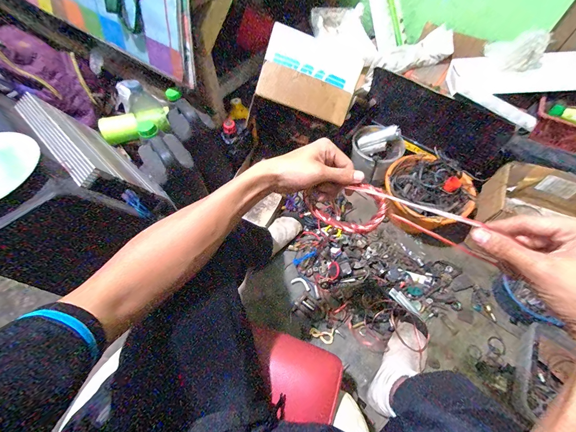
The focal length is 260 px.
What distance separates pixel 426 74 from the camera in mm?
903

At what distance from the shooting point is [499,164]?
78.6 centimetres

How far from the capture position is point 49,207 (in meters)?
0.511

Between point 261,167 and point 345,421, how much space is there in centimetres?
48.0

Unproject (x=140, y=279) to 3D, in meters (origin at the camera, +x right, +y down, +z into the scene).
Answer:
(-0.164, 0.071, 0.292)

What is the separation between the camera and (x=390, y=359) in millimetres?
660

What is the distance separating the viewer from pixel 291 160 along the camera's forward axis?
0.335 m

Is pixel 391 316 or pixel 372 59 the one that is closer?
pixel 391 316

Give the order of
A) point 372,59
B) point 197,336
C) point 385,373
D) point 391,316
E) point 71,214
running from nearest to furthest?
point 197,336 → point 71,214 → point 385,373 → point 391,316 → point 372,59

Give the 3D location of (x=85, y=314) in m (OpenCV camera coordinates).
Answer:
(-0.198, 0.096, 0.256)

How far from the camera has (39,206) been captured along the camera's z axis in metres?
0.495

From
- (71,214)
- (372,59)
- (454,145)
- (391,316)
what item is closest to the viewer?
(71,214)

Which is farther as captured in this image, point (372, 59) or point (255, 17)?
point (372, 59)

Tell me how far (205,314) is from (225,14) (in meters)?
0.726

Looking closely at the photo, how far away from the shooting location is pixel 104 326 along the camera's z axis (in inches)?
10.48

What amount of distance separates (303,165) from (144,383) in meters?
0.406

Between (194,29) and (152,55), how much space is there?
181 millimetres

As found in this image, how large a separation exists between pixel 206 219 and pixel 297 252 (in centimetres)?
53.6

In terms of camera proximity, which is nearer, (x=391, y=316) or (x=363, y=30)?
(x=391, y=316)

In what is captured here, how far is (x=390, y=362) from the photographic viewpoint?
65.6 centimetres

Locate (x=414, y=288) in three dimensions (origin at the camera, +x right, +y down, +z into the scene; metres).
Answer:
(0.368, 0.212, 0.765)

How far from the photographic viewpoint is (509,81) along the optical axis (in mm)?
759

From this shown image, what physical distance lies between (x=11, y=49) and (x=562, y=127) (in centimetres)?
161.9
